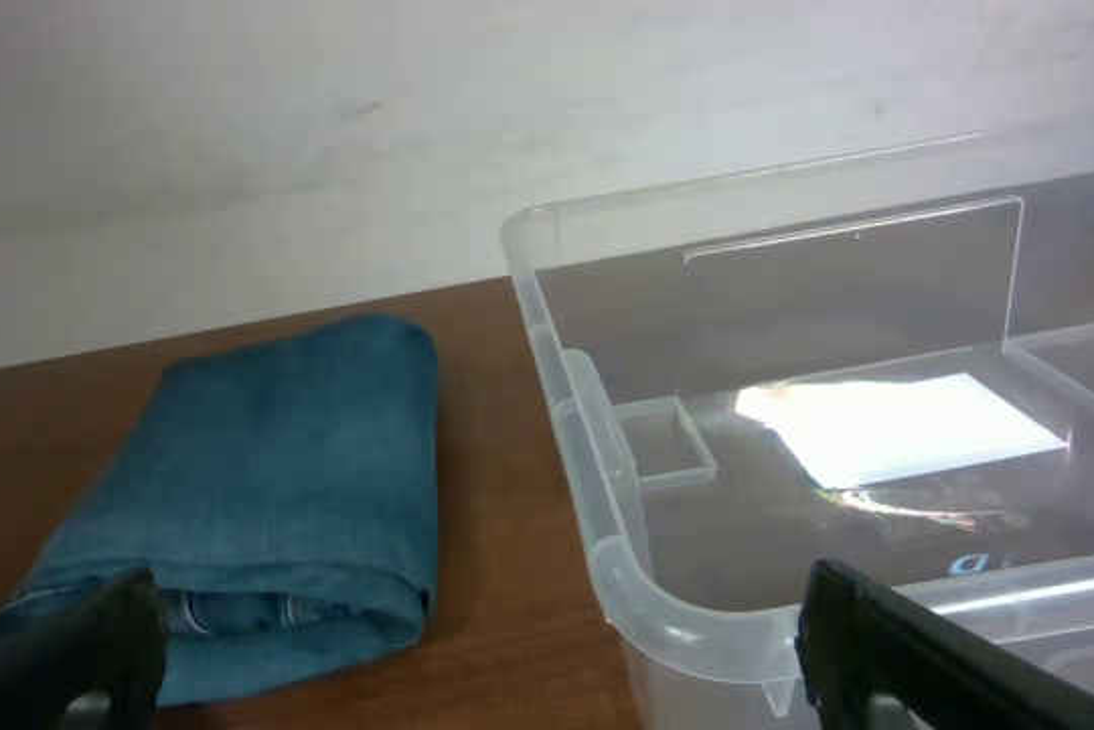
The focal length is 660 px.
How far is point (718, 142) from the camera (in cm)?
58.6
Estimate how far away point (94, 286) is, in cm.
60.6
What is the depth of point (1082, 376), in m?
0.369
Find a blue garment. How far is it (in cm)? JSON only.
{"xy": [264, 497], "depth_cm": 31.7}
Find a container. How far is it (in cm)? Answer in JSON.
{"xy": [831, 331], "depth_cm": 39.2}
